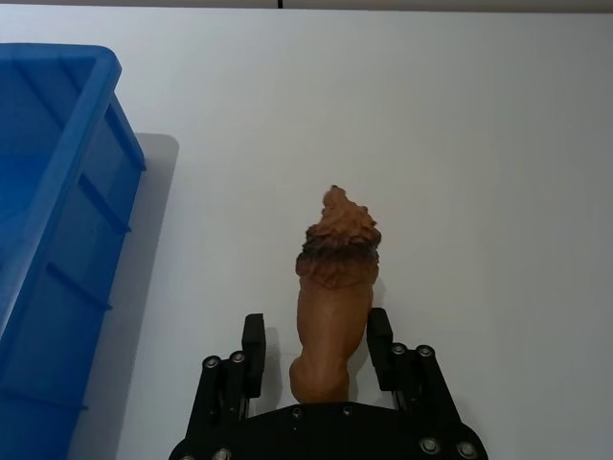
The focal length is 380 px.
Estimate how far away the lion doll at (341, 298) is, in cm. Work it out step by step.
Real size: about 3.0 cm
Edge pixels: (299, 290), (371, 304)
Size in pixels = sqrt((371 - 299)^2 + (304 - 290)^2) = 73 px
Distance from the camera = focal length * real size / size in pixels = 380 * 3.0 / 73 = 15.6 cm
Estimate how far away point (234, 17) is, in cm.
33.1
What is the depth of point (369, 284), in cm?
15.0
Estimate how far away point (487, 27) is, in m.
0.316
